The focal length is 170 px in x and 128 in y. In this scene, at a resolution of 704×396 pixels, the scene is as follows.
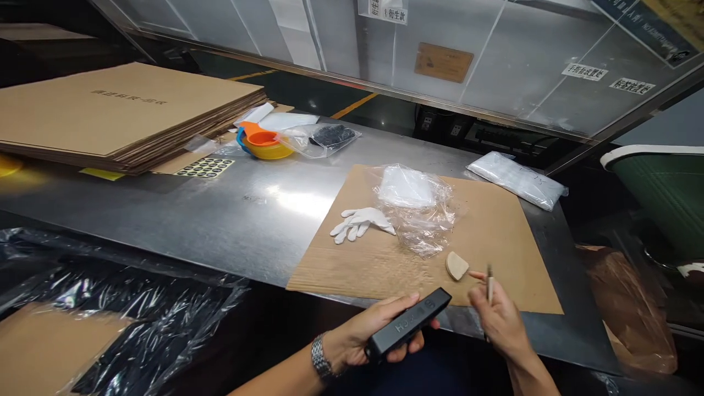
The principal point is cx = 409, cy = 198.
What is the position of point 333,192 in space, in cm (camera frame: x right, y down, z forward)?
(-20.4, -2.0, 47.1)

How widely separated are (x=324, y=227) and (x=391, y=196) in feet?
0.619

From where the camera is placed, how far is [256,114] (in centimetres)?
56.9

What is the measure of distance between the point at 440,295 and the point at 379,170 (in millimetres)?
427

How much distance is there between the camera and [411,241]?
1.279 feet

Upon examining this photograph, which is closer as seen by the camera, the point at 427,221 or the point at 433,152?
the point at 427,221

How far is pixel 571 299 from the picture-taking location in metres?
0.384

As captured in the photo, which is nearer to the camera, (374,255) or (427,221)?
(374,255)

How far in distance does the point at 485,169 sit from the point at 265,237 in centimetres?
65.0

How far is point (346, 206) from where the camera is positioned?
0.442m

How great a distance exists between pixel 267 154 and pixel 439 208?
53.2 centimetres

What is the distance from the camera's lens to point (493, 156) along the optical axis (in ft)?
2.081

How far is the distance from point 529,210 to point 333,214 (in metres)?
0.578

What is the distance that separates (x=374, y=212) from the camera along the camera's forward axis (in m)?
0.423

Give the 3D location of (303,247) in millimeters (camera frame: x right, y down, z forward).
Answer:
(-222, 139, 368)

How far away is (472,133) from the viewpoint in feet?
5.881

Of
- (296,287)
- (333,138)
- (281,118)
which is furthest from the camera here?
(281,118)

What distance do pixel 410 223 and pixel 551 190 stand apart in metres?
0.500

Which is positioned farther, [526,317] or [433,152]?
[433,152]

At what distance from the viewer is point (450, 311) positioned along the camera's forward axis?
0.328 m

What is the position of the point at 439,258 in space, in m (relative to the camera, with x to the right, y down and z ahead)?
(0.069, 0.180, 0.393)

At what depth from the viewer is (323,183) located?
484 millimetres

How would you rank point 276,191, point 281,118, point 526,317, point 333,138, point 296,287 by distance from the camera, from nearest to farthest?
point 296,287
point 526,317
point 276,191
point 333,138
point 281,118
